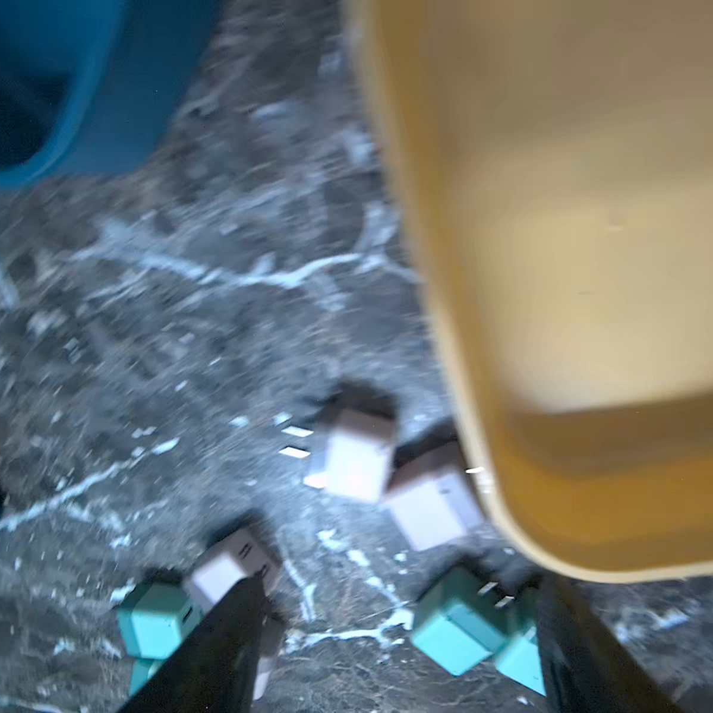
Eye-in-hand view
Lining the jaws up with the yellow bin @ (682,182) requires a translation of 12.3 cm right and 7.6 cm up.
The gripper's remaining advance to be level with the yellow bin is 12.6 cm.
